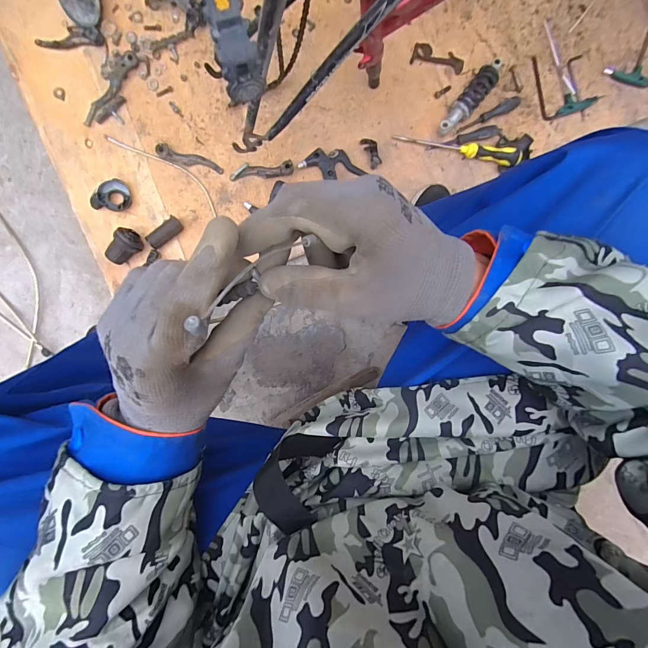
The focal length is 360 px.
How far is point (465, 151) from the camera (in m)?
0.677
